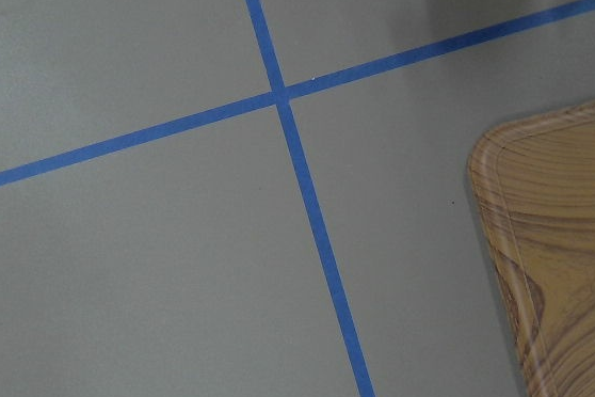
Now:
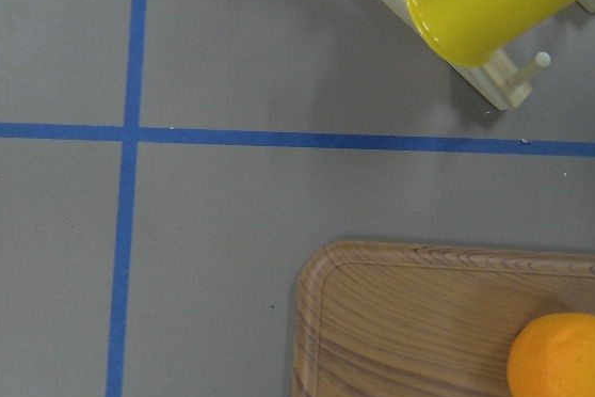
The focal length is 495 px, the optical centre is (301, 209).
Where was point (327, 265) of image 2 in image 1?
[494, 149]
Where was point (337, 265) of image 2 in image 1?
[503, 146]
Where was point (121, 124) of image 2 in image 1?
[269, 89]
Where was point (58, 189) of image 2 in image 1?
[237, 162]
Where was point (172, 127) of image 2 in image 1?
[314, 78]
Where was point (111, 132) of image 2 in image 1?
[264, 99]
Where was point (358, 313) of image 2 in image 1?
[535, 181]
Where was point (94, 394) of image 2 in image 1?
[327, 321]
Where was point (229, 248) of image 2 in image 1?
[399, 164]
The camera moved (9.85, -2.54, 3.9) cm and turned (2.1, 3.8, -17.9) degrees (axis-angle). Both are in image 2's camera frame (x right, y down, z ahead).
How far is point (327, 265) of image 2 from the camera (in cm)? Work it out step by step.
In image 1: (494, 149)
Lens distortion: small
Without the rotation = (494, 149) rotated by (-2.1, -3.8, 17.9) degrees = (463, 224)
Parallax in x = 463 - 327 = 136 px
Pixels from centre = 463 - 301 = 162 px
Depth = (focal length * move right - pixels from centre * move ahead) / parallax = (495 * 9.85 - 162 * 3.9) / 136 = (4875.75 - 631.8) / 136 = 4243.95 / 136 = 31.2 cm
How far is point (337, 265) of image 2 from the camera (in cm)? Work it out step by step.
In image 1: (503, 146)
Lens distortion: small
Without the rotation = (503, 146) rotated by (-2.1, -3.8, 17.9) degrees = (472, 224)
Parallax in x = 472 - 337 = 135 px
Pixels from centre = 472 - 301 = 171 px
Depth = (focal length * move right - pixels from centre * move ahead) / parallax = (495 * 9.85 - 171 * 3.9) / 135 = (4875.75 - 666.9) / 135 = 4208.85 / 135 = 31.2 cm
